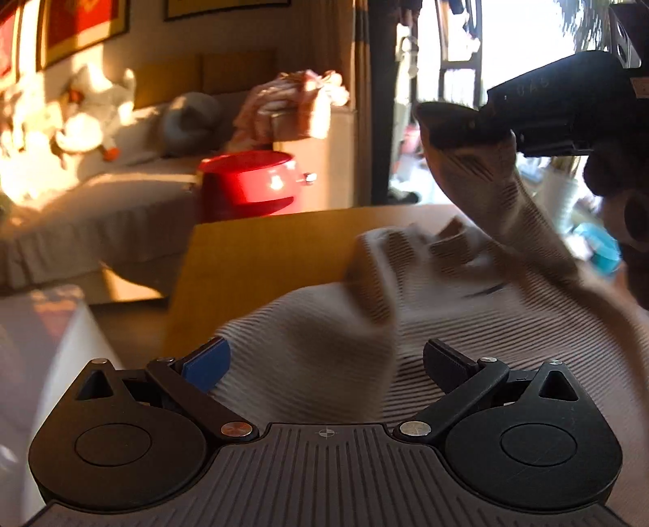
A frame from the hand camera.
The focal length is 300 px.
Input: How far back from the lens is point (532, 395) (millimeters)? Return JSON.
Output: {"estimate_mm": 64}
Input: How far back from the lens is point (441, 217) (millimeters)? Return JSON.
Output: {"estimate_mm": 435}
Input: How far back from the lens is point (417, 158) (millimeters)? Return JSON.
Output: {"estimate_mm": 3050}
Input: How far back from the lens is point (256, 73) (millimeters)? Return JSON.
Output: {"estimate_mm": 1302}
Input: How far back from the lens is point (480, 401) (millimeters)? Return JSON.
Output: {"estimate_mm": 71}
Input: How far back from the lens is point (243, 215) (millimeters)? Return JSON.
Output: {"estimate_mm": 591}
